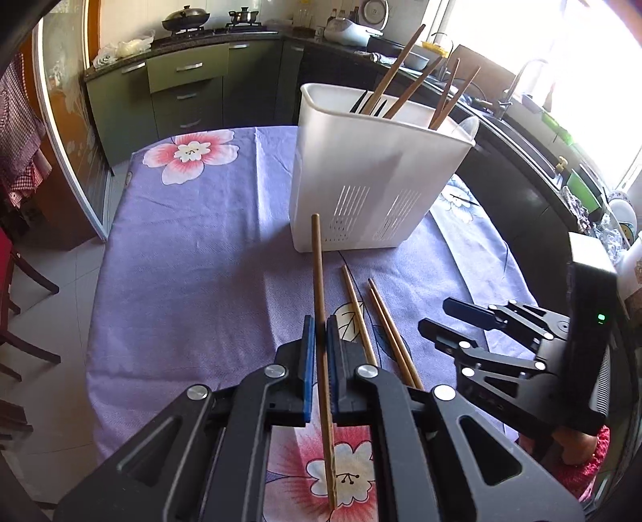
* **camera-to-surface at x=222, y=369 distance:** 182mm
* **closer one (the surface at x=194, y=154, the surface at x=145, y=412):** The surface at x=145, y=412
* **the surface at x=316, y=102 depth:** 170mm
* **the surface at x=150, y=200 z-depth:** 263mm
